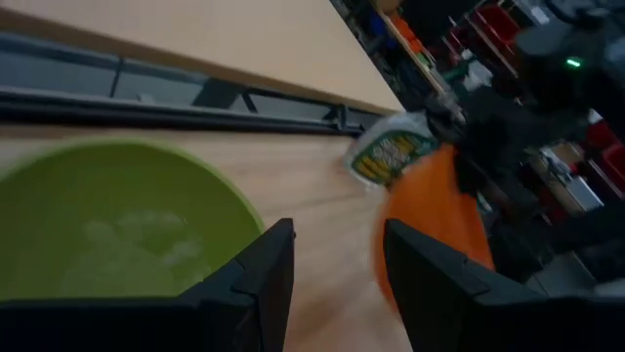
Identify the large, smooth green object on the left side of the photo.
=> It looks like a green bowl or dish, only partly in view.
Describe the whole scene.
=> Two dark gripper fingers reach up from the bottom of a dim, tilted view of a light wooden surface. A green, curved dish-like item is on the left, while a blurry orange object and a white item with a green label are to the right. The background at the right is cluttered with dark, red and orange things.
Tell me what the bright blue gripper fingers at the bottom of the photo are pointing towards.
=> The gripper fingers are black, not bright blue.
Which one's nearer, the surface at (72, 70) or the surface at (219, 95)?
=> the surface at (72, 70)
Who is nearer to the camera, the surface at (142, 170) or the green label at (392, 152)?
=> the surface at (142, 170)
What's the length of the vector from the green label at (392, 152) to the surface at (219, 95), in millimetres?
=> 311 mm
